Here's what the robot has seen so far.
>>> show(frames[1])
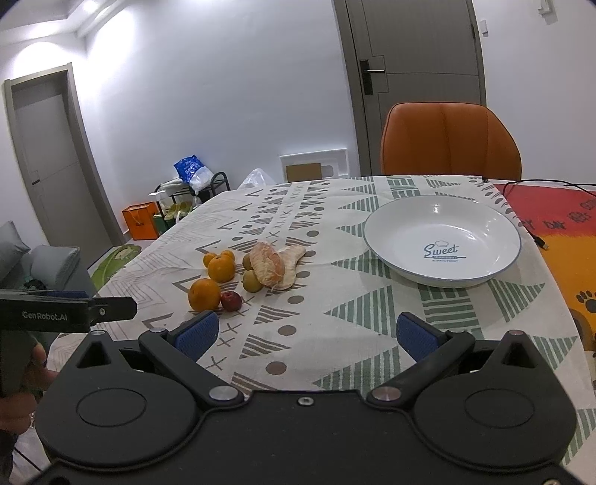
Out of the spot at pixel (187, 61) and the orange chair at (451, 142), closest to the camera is the orange chair at (451, 142).
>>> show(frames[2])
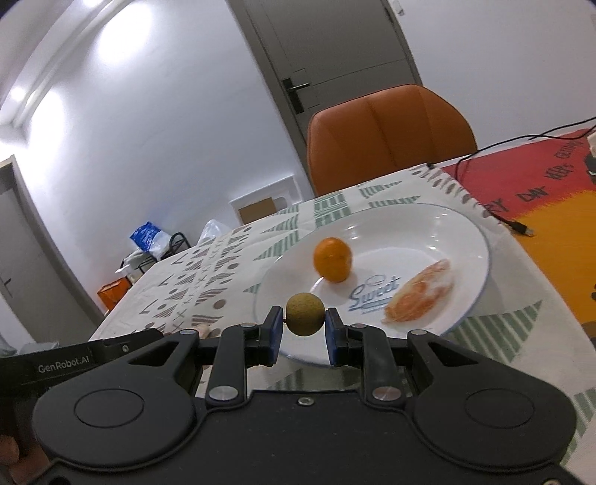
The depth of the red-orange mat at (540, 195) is 10.2 inches.
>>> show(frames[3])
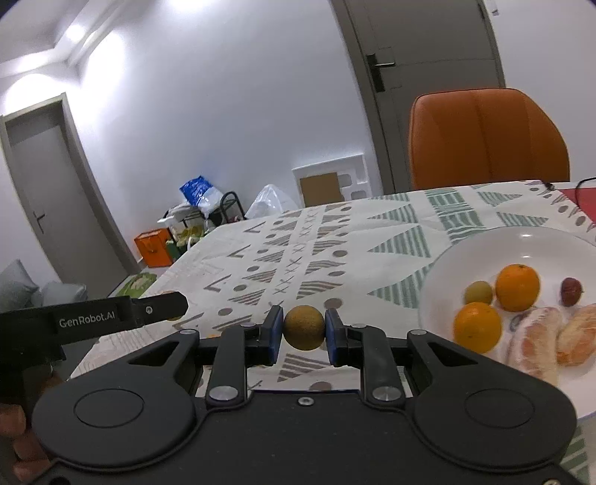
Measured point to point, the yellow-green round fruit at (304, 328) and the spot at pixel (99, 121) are 111.9 inches apart.
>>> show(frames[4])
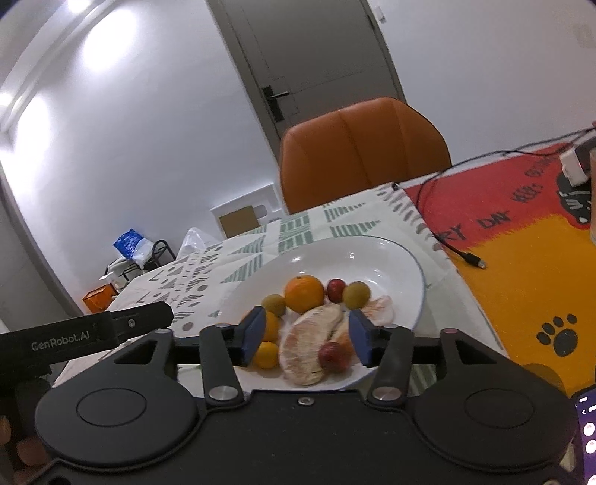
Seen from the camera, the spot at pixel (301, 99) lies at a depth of 58.2 inches.
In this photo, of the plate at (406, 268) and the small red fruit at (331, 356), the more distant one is the plate.
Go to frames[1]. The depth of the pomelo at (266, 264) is 12.9 inches.
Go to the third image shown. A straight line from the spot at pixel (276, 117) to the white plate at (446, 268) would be 63.8 inches long.
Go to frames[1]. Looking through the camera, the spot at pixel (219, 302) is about 12.3 inches away.
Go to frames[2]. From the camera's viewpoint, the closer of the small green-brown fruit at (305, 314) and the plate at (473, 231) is the small green-brown fruit.
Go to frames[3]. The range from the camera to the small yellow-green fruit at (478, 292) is 7.5 inches.
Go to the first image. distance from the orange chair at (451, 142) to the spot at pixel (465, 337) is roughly 34.3 inches
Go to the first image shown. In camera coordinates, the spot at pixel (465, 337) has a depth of 3.1 inches.
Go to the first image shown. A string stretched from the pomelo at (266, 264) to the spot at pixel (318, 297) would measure 2.8 inches.
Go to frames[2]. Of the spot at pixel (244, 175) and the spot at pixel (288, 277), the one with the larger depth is the spot at pixel (244, 175).
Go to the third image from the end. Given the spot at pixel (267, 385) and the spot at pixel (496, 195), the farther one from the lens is the spot at pixel (496, 195).
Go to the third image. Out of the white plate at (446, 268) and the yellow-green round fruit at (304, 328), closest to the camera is the yellow-green round fruit.
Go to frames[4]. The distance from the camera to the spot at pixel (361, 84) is 56.4 inches.
